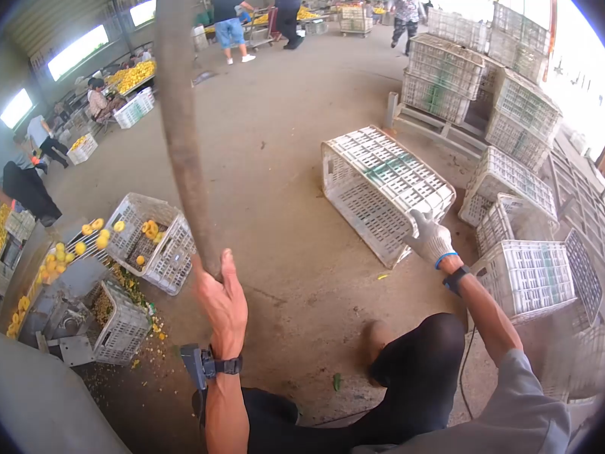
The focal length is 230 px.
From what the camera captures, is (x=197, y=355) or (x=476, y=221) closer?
(x=197, y=355)

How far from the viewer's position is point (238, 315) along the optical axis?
0.990ft

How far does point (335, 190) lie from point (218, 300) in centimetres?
96.3

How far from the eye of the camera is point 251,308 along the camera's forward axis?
36.45 inches

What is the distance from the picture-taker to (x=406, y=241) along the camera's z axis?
556mm

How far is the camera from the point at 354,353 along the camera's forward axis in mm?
767

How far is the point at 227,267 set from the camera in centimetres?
30.5

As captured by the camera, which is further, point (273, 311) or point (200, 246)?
point (273, 311)

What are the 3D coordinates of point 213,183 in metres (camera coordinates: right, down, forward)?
(-0.555, -0.271, 1.371)

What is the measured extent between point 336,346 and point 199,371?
64.2 centimetres

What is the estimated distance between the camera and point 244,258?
106.8 centimetres

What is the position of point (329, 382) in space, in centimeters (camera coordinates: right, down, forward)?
(10.2, 57.0, 71.6)

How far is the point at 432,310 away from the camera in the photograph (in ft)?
2.62

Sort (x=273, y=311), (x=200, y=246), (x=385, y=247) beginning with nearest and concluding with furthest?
(x=200, y=246), (x=273, y=311), (x=385, y=247)

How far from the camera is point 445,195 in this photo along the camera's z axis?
72.2 centimetres

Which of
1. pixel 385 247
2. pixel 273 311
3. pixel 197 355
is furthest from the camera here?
pixel 385 247

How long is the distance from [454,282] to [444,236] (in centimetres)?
11.4

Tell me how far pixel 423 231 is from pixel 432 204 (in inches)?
10.73

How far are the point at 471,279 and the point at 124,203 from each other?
5.071 feet

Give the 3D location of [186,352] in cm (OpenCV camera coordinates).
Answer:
(-16.4, 17.7, 26.5)

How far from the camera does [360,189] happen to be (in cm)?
117.2

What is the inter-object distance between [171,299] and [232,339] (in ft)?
3.02
